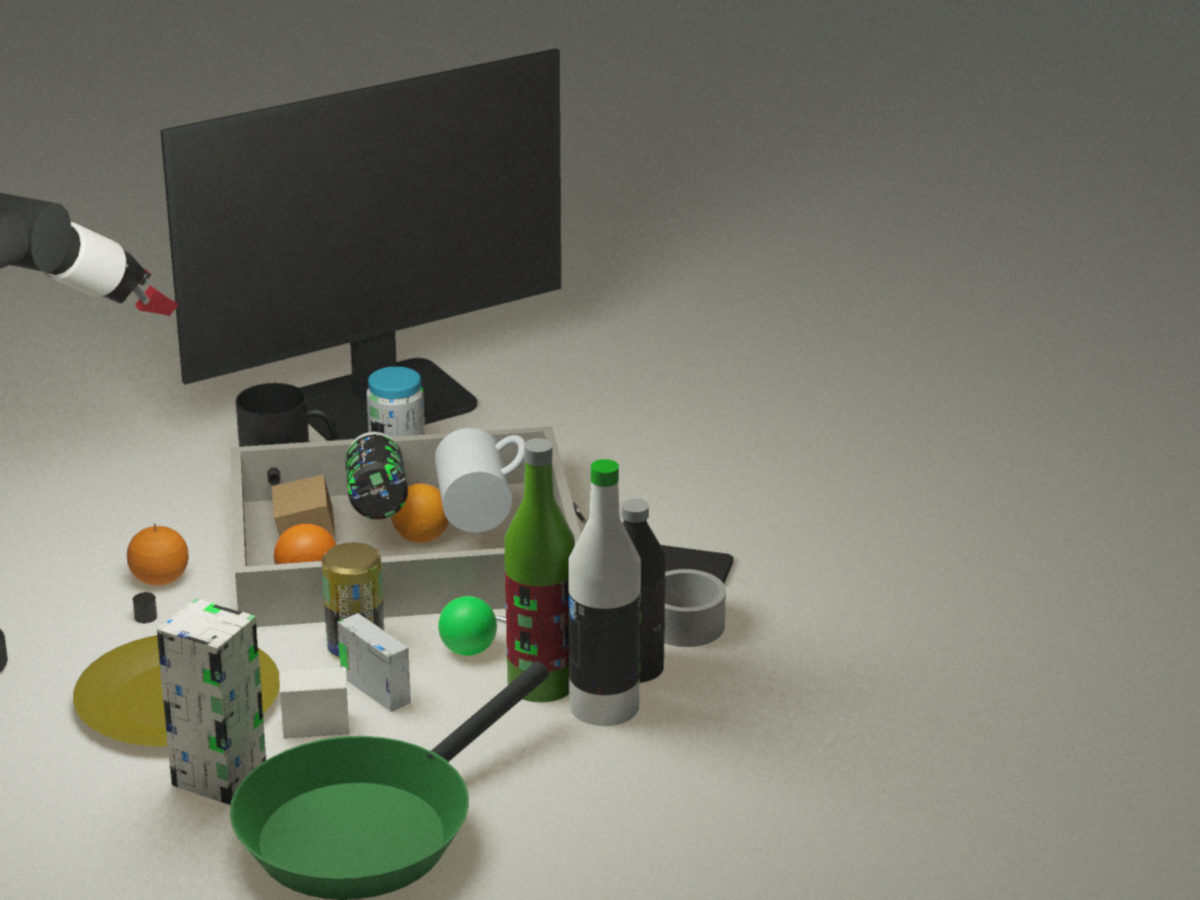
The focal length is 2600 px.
Query: How far does the camera sit from point (1153, 341)? I need it in feet.
Result: 12.0 ft
Query: What's the depth to point (723, 438)? I need it in feet.
Result: 11.1 ft
Query: depth check: the monitor located at (364, 224) vs the box located at (211, 698), which is farther
Result: The monitor
Query: Please tell me the depth of point (455, 750) as seen from the camera. I need it in feet.
Result: 8.9 ft
Query: Estimate the camera's range to point (284, 510). I need it in feet.
Result: 10.3 ft
Query: what is distance of point (488, 302) to the camera
I need it in feet.
Result: 11.5 ft
Query: how far is the monitor located at (364, 224) from the box located at (211, 698) in real life
I need it in feet.
Result: 2.9 ft
